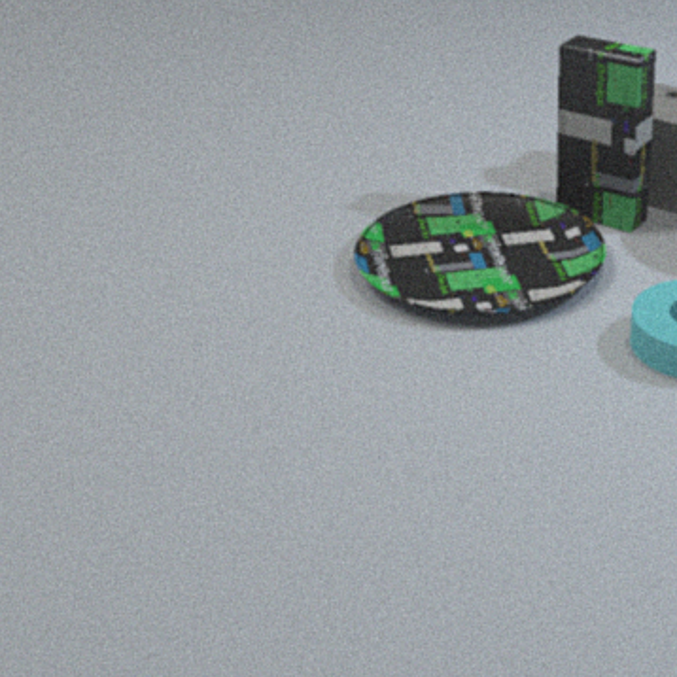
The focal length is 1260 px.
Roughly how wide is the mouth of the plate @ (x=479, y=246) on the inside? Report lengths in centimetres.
~14.5 cm

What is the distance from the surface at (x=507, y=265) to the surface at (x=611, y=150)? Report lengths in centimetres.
~9.5 cm

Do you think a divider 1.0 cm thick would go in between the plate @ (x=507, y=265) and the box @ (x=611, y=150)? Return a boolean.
false

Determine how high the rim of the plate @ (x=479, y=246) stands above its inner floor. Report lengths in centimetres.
~0.8 cm

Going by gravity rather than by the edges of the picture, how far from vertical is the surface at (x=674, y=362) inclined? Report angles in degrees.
~0 deg

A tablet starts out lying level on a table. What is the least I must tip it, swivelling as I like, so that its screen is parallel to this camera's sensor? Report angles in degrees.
~58 deg

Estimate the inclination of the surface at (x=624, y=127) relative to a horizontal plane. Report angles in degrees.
~90 deg

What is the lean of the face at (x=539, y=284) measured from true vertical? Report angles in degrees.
~89 deg

